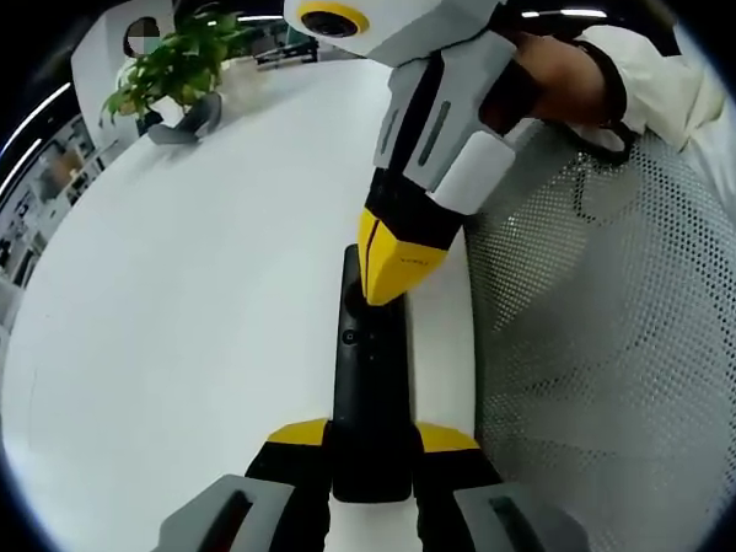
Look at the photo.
**What is the Euclidean distance between point (248, 408) and point (191, 336)?
a. 13.8 cm b. 26.3 cm c. 7.2 cm d. 50.3 cm**
c. 7.2 cm

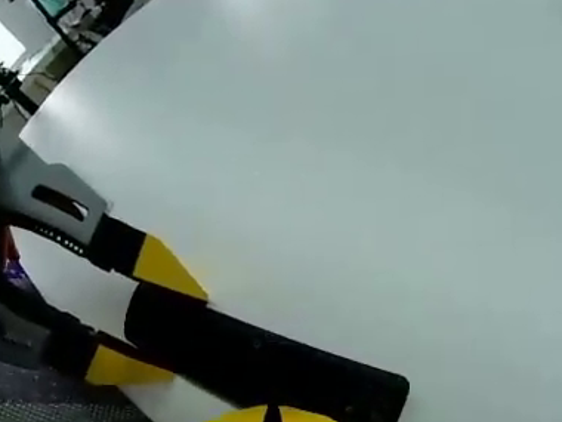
**What is the Euclidean distance between point (195, 193) and point (423, 17)?
a. 28.5 cm b. 14.4 cm**
a. 28.5 cm

